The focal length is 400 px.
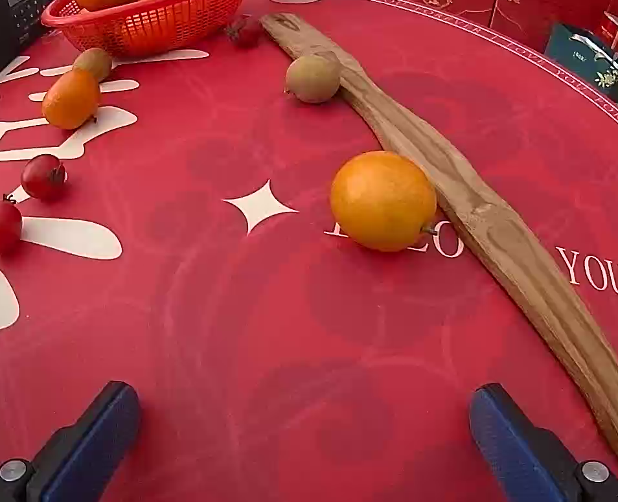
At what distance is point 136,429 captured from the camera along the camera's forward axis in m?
0.103

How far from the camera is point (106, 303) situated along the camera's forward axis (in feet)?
0.428

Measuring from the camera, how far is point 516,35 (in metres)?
1.049

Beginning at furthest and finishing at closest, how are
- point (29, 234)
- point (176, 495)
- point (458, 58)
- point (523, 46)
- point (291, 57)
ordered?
point (523, 46)
point (458, 58)
point (291, 57)
point (29, 234)
point (176, 495)

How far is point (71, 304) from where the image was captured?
5.11 inches

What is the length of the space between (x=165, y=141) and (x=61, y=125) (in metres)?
0.068

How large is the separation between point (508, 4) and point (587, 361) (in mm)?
1308

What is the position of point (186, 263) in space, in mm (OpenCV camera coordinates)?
(-45, 4, 141)

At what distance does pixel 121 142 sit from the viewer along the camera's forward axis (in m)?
0.185

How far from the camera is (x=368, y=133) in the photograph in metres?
0.188

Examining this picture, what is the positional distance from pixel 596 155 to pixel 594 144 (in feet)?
0.039

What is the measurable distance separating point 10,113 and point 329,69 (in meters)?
0.225

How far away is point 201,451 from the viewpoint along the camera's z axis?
102 mm

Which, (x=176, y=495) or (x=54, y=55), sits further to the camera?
(x=54, y=55)

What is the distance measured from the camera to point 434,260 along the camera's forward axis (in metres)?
0.144

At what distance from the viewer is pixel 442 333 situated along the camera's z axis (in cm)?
12.6

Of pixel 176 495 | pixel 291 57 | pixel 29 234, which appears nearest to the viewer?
pixel 176 495

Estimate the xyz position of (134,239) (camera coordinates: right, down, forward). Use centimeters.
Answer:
(-6.9, -0.5, 14.7)

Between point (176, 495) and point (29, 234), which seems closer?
point (176, 495)

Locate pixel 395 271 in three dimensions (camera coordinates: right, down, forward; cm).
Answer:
(3.1, 0.7, 14.0)

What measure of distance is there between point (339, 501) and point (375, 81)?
21.2 centimetres

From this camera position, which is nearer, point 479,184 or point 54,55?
point 479,184

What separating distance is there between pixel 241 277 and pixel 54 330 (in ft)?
0.243
